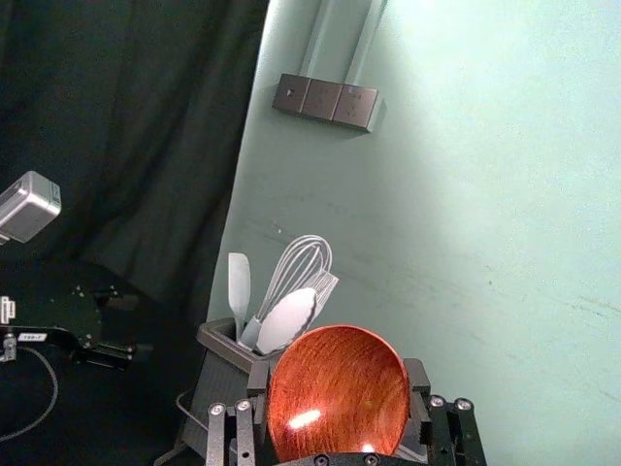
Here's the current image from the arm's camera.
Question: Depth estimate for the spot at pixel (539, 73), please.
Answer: Close to 72.4 cm.

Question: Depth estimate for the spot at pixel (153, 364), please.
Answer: Close to 55.3 cm.

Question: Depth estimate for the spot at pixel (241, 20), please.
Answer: Close to 91.8 cm.

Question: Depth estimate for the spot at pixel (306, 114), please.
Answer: Close to 91.5 cm.

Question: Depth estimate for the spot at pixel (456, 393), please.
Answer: Close to 77.8 cm.

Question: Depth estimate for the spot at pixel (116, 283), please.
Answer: Close to 80.1 cm.

